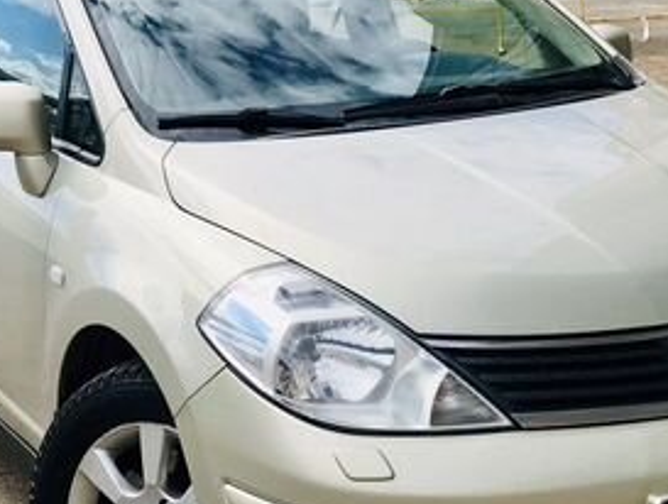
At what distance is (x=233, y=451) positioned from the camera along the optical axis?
293 centimetres

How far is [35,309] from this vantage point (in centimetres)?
380

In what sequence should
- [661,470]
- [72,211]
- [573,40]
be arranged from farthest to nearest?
[573,40]
[72,211]
[661,470]

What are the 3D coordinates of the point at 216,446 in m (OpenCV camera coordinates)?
(-0.21, 0.35, 2.97)

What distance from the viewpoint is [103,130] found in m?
3.72

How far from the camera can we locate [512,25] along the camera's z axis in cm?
448

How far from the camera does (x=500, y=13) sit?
4518mm

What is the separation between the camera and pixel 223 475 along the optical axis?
2.95 meters

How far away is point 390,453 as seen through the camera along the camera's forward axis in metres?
2.79

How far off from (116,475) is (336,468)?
28.8 inches

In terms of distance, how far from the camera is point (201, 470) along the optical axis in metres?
3.01

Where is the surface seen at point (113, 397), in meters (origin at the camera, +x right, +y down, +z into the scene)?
(-0.44, 0.29, 3.31)

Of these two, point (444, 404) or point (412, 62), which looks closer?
point (444, 404)

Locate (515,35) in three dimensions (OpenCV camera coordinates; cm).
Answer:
(48, -58, 441)

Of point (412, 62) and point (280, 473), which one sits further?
point (412, 62)

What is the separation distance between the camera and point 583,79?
4.18 meters

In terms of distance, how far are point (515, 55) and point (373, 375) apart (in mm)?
1607

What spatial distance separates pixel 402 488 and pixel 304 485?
173mm

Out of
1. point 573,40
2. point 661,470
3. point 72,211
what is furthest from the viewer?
point 573,40

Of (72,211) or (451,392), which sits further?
(72,211)

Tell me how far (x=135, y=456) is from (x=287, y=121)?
832 mm

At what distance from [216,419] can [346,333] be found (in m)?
0.28
